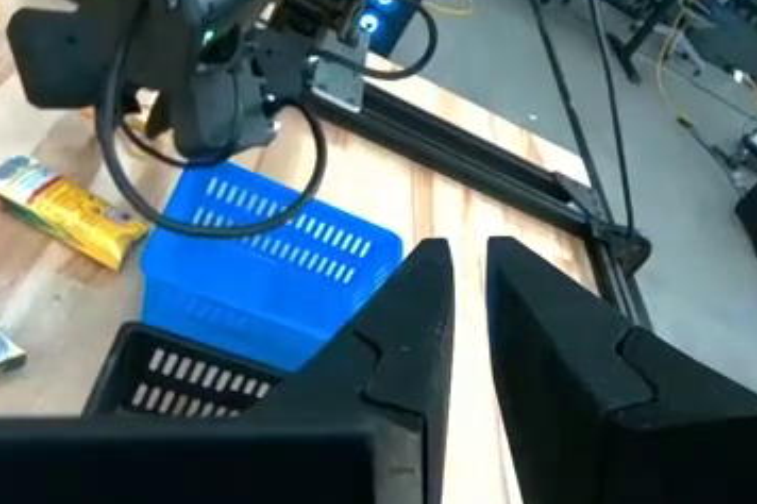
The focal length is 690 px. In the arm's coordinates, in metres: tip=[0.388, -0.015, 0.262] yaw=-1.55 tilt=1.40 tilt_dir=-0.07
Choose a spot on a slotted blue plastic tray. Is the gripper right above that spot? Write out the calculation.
Slotted blue plastic tray: at (277, 324)
Where the gripper would land: below the picture
Gap right in the picture: about 0.014 m
Gap up in the picture: about 0.184 m
Picture right, in the arm's axes = (cos(yaw), sin(yaw)) = (cos(-1.55), sin(-1.55)) = (0.021, -1.000)
Picture up, in the arm's axes = (-sin(yaw), cos(yaw)) = (1.000, 0.021)
Move = gap right * picture right + gap up * picture up = 0.014 * (0.021, -1.000) + 0.184 * (1.000, 0.021) = (0.184, -0.010) m
Goal = tip + move = (0.388, -0.015) + (0.184, -0.010) = (0.572, -0.025) m
Length of the move = sqrt(0.184^2 + (-0.010)^2) = 0.184 m
Lined up (within 0.02 m)? 0.184 >= 0.02, so no
